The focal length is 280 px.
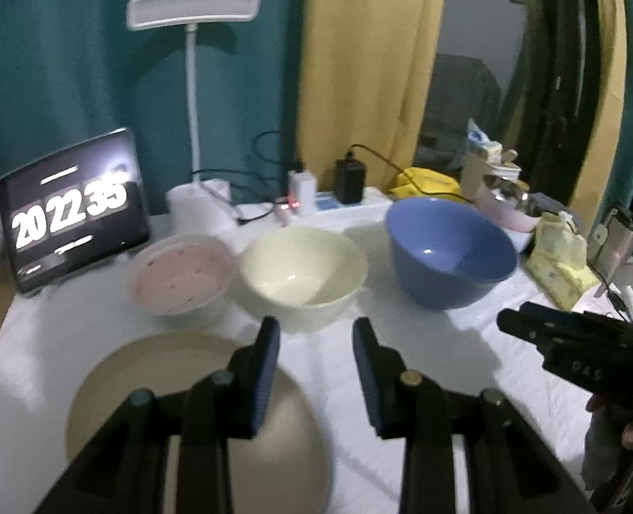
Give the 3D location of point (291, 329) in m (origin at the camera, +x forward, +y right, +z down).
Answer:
(0.257, -0.023, 0.068)

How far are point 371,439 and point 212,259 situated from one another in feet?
0.806

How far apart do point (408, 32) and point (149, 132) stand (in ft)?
1.353

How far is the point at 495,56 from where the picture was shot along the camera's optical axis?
756 mm

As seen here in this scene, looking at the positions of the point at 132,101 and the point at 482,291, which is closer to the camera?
the point at 482,291

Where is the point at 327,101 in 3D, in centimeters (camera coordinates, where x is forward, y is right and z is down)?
(36.9, 1.7, -23.0)

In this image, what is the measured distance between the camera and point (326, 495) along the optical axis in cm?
13.0

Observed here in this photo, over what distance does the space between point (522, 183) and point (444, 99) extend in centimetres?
47.0

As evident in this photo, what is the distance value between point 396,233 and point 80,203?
16.64 inches

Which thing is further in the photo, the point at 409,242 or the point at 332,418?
the point at 409,242

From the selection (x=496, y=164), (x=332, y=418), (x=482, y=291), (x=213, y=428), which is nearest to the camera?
(x=213, y=428)

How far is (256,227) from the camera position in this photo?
418 mm

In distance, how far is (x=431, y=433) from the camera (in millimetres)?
53

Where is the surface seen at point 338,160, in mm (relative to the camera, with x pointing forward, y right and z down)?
(422, 35, -152)

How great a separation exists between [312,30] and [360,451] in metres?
0.479

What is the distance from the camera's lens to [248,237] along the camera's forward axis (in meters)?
0.399

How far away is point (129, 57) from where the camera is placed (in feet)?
0.805

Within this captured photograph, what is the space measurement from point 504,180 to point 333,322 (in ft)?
1.238

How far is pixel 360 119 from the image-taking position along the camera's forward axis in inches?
15.79

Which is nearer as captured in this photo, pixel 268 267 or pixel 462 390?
pixel 462 390

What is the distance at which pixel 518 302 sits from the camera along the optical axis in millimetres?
313

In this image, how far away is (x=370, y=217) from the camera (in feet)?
1.491

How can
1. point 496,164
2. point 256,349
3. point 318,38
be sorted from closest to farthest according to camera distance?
point 256,349
point 318,38
point 496,164
